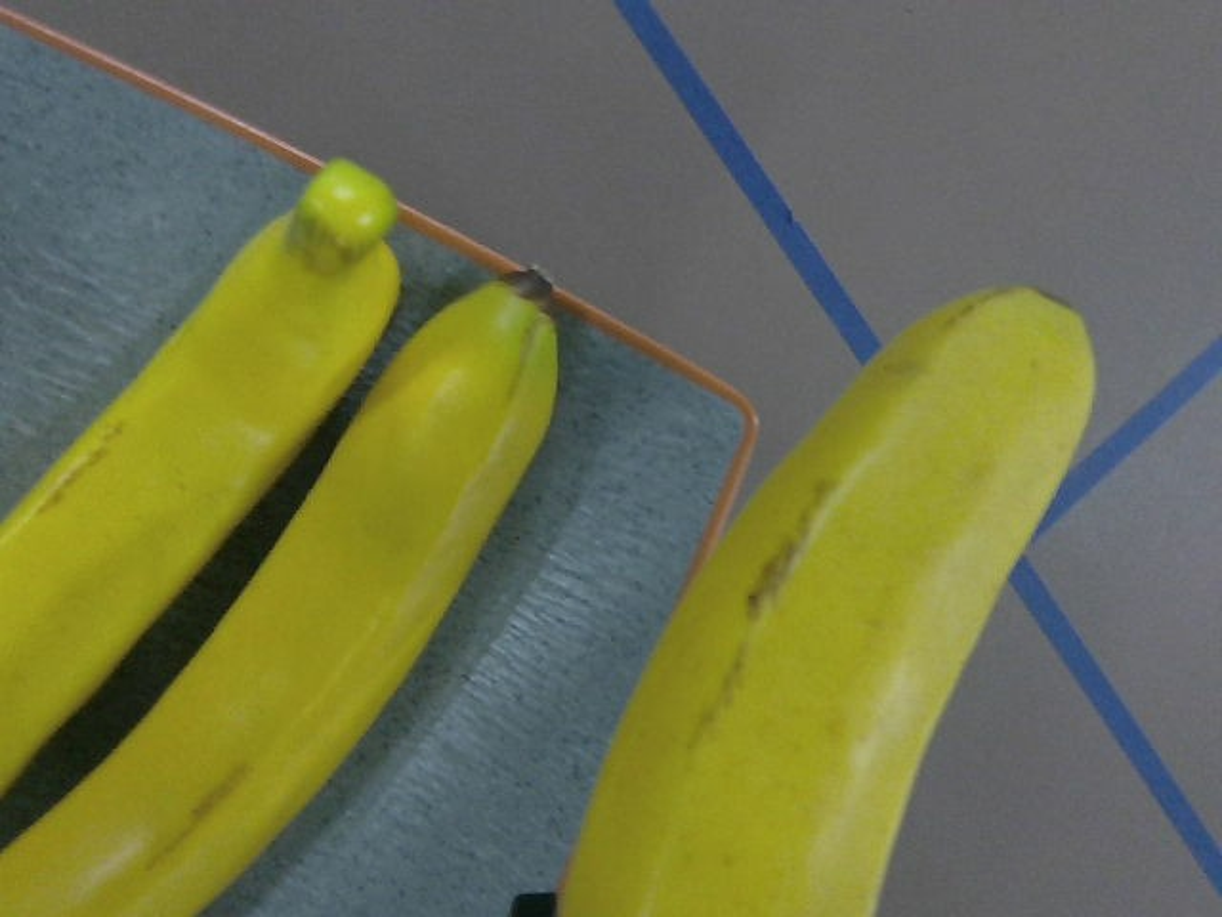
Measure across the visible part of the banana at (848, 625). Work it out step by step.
Physical size ≈ 3.9 cm
Edges: (706, 563), (960, 674)
Apparent size = √((960 − 706)² + (674 − 563)²) = 277 px
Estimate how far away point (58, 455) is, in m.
0.202
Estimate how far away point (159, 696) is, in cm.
21.0
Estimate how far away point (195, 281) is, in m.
0.204
